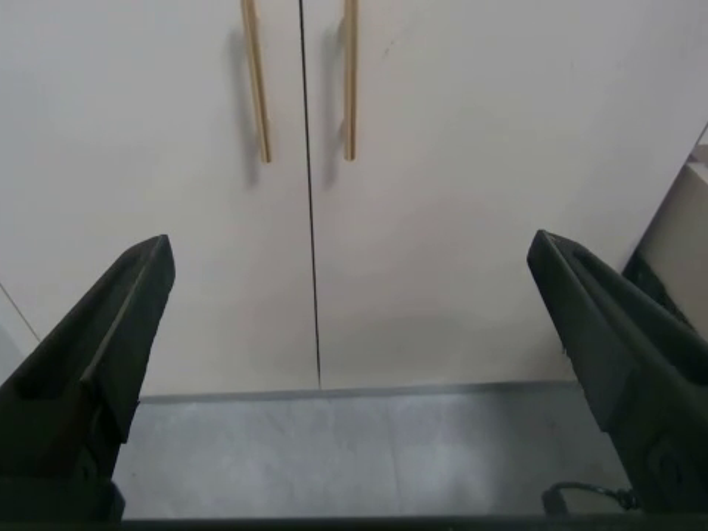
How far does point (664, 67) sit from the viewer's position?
1.594ft

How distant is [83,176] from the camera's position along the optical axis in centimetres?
49.8

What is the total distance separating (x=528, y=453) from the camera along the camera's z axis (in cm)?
88.3

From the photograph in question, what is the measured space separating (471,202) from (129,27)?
0.40 m

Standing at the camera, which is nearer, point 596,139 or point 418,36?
point 418,36

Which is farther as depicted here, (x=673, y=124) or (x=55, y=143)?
(x=673, y=124)

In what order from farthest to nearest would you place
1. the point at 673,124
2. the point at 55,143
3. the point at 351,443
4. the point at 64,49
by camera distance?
the point at 351,443
the point at 673,124
the point at 55,143
the point at 64,49

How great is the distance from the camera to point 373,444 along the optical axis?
0.88 m

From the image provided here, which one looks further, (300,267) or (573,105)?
(300,267)

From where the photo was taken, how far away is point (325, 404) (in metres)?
0.94

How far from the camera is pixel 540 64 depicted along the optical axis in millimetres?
470

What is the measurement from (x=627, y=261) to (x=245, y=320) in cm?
54.4

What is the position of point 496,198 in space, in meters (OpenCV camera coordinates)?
(0.165, -0.078, 0.579)

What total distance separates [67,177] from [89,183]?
0.073 feet

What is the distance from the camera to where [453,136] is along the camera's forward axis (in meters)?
0.51

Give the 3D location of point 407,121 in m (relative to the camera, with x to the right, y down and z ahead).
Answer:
(0.053, -0.145, 0.497)

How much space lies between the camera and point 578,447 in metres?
0.89

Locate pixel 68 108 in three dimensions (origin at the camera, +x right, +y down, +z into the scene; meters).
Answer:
(-0.274, -0.151, 0.446)

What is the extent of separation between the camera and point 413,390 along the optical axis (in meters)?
0.96

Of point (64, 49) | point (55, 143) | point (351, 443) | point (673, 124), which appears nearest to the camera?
point (64, 49)

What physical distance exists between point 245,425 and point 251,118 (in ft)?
2.03

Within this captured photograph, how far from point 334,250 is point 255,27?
0.943 feet

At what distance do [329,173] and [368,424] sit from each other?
1.816ft
